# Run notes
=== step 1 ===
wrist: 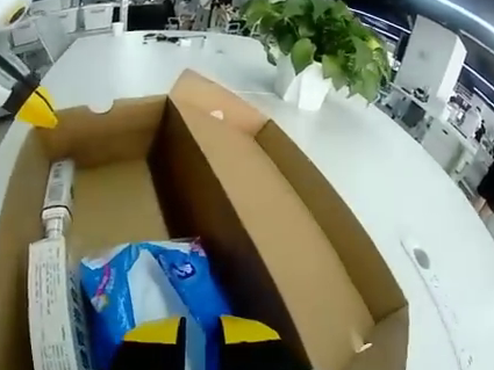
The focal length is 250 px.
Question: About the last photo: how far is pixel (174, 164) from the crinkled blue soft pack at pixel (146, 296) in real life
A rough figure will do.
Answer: 15 centimeters

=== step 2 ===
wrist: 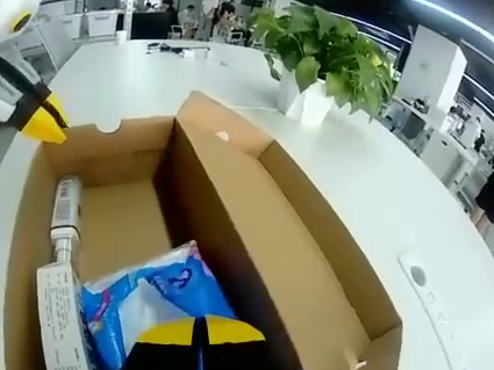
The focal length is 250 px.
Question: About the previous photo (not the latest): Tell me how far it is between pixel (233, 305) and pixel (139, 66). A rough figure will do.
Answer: 69 centimeters

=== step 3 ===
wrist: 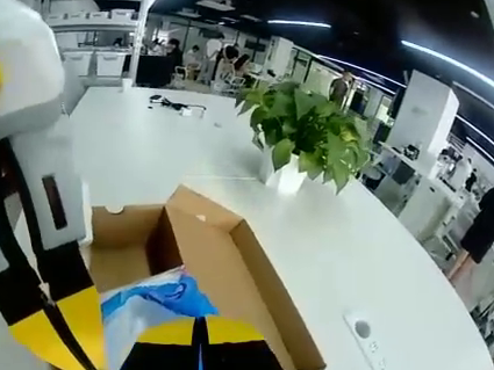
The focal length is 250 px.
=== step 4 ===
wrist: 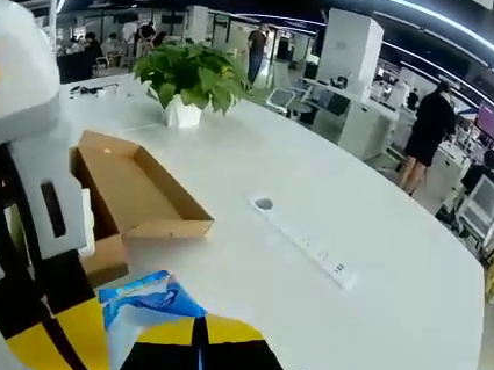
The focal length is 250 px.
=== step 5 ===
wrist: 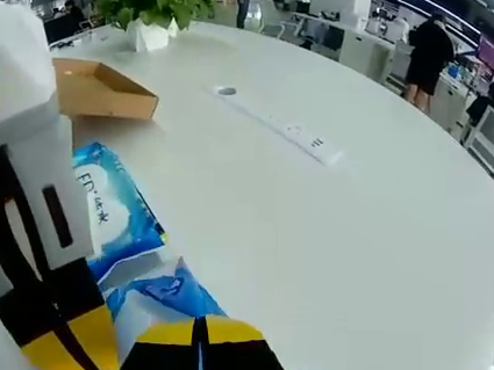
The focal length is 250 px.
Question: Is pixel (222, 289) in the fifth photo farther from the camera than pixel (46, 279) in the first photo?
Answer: yes

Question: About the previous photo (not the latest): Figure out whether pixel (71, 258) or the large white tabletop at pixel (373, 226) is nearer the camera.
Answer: pixel (71, 258)

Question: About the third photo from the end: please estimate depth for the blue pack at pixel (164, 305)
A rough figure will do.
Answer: 13 centimeters

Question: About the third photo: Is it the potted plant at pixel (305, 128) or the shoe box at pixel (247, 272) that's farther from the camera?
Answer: the potted plant

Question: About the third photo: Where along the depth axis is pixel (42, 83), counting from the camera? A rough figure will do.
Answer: 7 centimeters

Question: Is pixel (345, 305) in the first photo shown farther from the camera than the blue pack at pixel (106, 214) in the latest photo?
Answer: no

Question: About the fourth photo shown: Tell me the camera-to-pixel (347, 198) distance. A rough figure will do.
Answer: 64 centimeters

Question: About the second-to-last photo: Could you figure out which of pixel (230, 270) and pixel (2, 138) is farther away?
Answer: pixel (230, 270)

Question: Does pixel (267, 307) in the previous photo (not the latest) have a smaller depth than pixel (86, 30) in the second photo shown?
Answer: yes

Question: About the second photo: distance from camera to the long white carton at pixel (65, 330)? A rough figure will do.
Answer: 9 centimeters

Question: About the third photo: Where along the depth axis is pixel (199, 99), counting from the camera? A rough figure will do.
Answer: 146 centimeters

